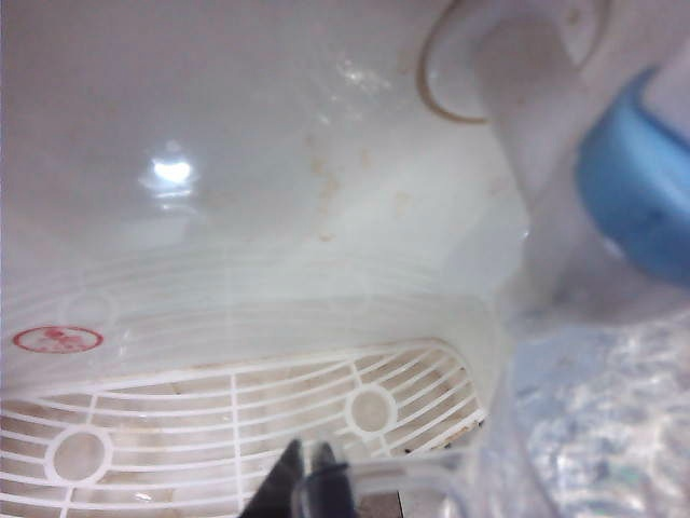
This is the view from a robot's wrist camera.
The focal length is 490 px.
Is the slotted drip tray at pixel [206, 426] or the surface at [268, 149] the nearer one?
That's the surface at [268, 149].
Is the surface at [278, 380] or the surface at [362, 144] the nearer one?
That's the surface at [362, 144].
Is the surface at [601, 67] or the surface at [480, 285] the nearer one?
That's the surface at [601, 67].
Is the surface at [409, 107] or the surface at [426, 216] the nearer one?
That's the surface at [409, 107].
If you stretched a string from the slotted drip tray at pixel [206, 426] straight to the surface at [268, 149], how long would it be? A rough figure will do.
I'd say 152 mm.
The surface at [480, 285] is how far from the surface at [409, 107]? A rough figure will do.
About 106 mm apart.
